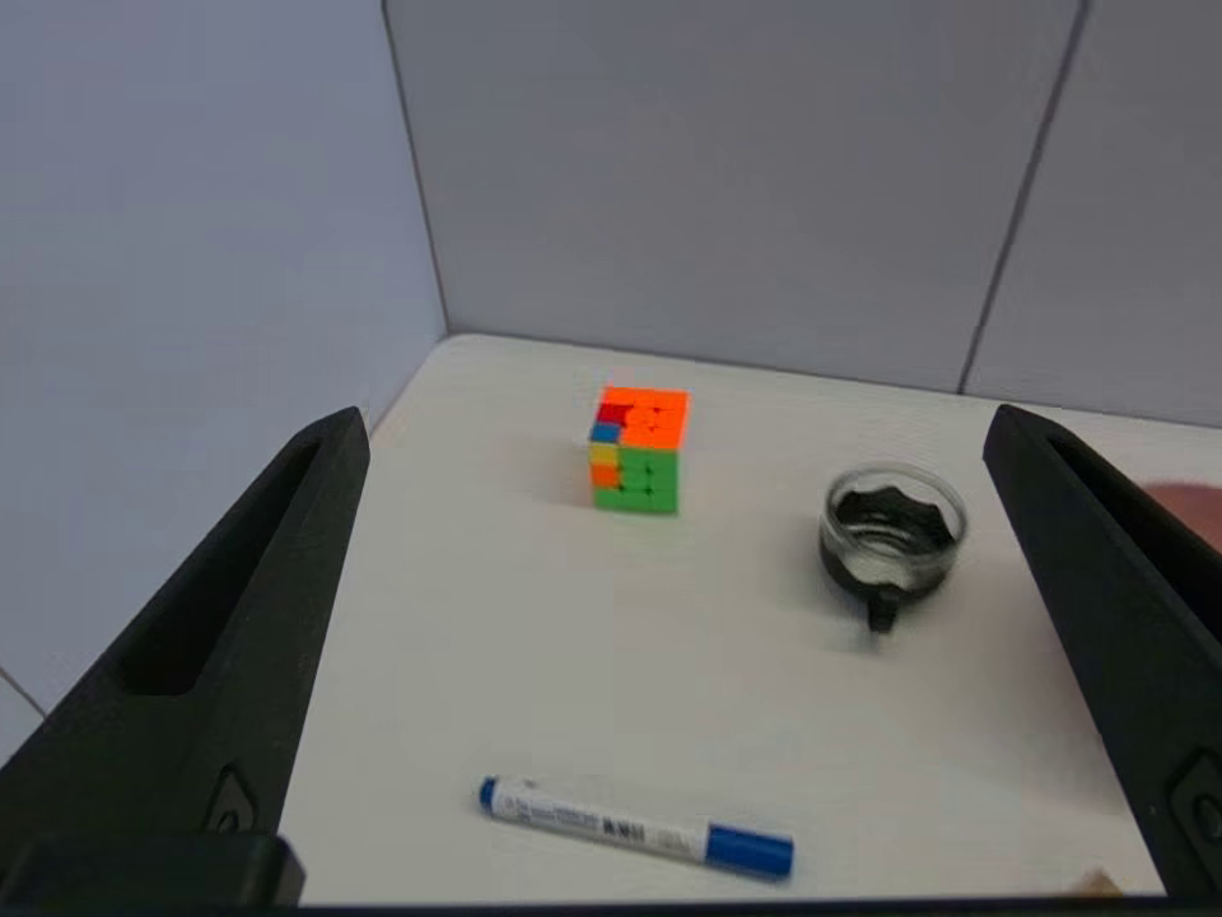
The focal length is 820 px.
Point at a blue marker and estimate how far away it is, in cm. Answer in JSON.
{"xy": [700, 842], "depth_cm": 36.4}
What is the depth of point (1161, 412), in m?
0.584
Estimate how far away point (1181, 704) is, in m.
0.079
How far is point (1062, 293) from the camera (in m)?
0.546
